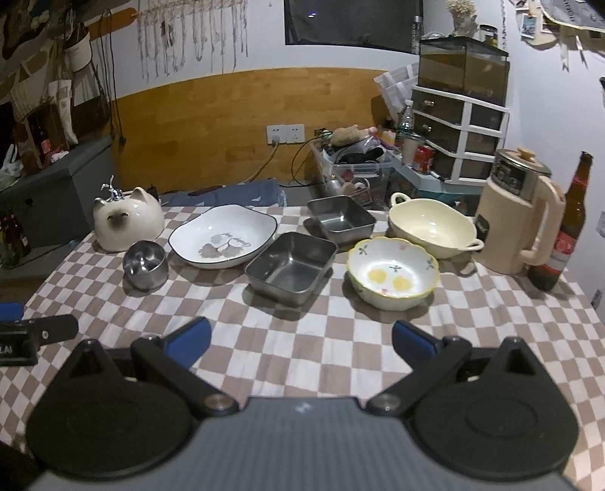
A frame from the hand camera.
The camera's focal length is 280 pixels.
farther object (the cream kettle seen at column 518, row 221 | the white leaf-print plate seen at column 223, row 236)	white leaf-print plate
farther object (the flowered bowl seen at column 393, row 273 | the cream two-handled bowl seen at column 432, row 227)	cream two-handled bowl
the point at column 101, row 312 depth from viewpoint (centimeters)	39
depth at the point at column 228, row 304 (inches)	16
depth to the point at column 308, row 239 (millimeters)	478
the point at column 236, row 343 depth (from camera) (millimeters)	354
